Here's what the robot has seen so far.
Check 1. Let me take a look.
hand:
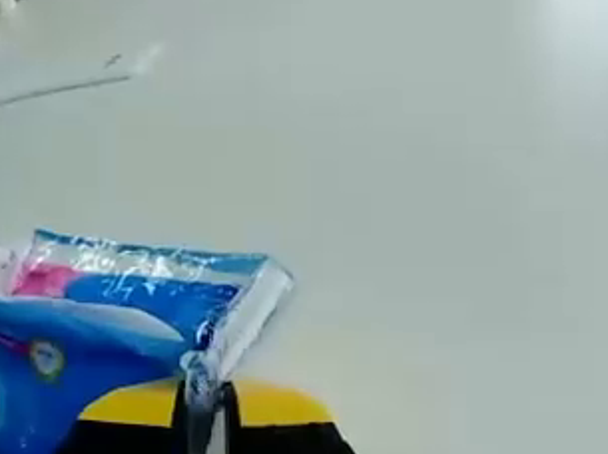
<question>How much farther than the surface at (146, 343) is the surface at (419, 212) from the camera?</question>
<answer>Just about 4.8 cm.</answer>
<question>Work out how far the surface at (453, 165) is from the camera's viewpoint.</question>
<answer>Its depth is about 18.4 cm.</answer>
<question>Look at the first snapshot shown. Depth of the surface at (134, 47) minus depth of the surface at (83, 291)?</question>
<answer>by 18.8 cm</answer>
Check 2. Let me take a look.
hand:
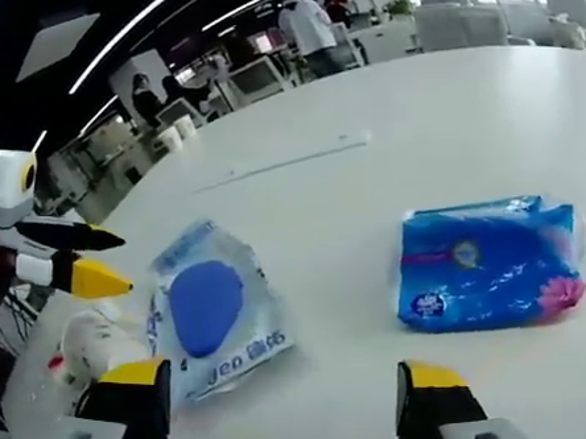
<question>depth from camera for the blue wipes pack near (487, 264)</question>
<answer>That's 14.8 cm.</answer>
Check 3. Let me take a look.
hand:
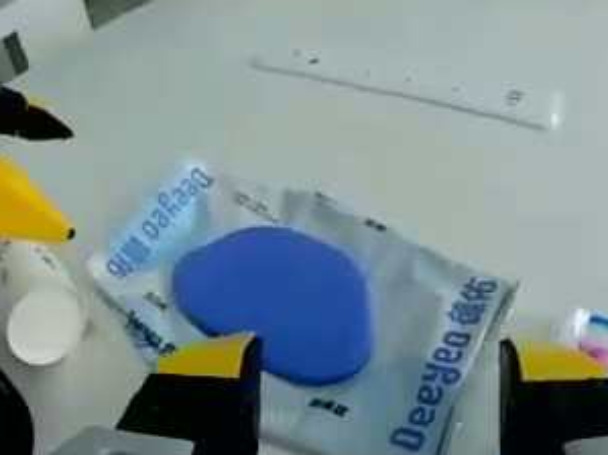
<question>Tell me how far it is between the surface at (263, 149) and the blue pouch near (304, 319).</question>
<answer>15.8 cm</answer>
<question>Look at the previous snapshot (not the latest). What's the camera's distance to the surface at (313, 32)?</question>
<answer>216.5 cm or so.</answer>
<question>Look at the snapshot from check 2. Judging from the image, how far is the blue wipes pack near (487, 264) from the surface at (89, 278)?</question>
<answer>Somewhere around 27.2 cm.</answer>
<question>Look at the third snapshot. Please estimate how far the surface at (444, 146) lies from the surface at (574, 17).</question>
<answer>Around 34.8 cm, point to point.</answer>
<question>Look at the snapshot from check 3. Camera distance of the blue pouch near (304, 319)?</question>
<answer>Its depth is about 19.8 cm.</answer>
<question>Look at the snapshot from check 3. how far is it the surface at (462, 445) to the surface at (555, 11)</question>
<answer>53.9 cm</answer>
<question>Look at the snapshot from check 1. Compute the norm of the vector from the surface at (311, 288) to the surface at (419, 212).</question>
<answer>Just about 5.5 cm.</answer>
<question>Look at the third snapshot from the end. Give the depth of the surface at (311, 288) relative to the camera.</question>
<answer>Roughly 15.3 cm from the viewpoint.</answer>
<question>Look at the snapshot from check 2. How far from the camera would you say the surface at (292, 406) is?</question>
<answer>I'd estimate 14.4 cm.</answer>
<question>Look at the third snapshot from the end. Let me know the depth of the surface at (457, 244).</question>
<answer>It's roughly 15.7 cm from the lens.</answer>
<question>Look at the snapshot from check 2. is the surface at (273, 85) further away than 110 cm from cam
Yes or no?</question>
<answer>Yes.</answer>
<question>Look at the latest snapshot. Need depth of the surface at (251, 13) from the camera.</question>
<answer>The surface at (251, 13) sits about 55.4 cm away.</answer>
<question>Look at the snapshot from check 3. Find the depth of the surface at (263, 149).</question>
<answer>Its depth is about 31.5 cm.</answer>
